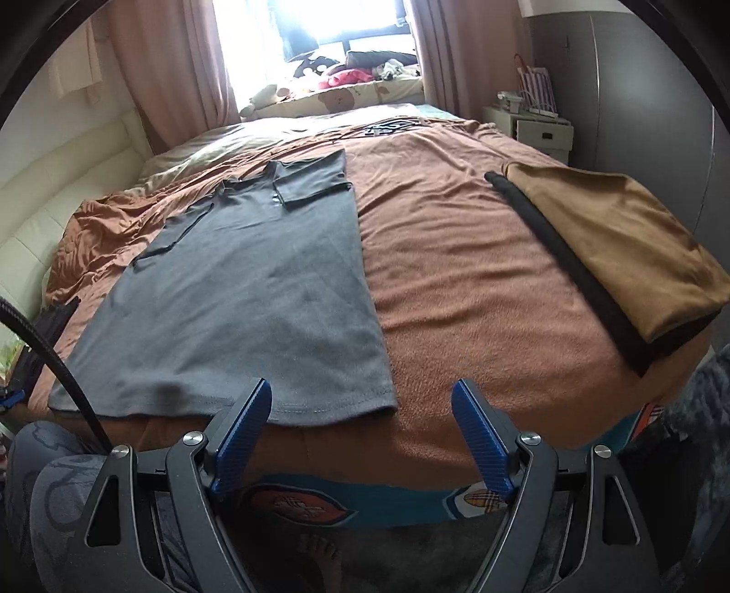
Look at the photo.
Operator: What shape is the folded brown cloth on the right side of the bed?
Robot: Roughly rectangular
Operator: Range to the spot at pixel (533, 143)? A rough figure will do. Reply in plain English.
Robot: The distance between the camera and the spot at pixel (533, 143) comes out to 114 centimetres.
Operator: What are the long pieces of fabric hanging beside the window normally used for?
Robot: Blocking light and giving privacy
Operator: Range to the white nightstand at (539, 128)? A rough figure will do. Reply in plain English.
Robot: The camera sees the white nightstand at (539, 128) at a depth of 108 centimetres.
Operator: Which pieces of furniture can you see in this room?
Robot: A bed and a nightstand
